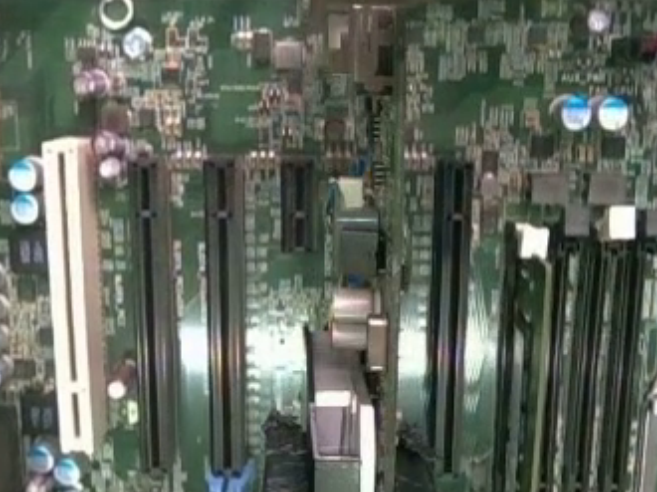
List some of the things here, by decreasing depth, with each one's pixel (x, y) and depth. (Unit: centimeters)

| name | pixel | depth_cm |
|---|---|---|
| black expansion slot | [156, 329] | 22.2 |
| black memory slot | [221, 178] | 20.7 |
| black memory slot | [452, 180] | 20.6 |
| white expansion slot | [70, 198] | 20.5 |
| black expansion slot | [297, 178] | 20.4 |

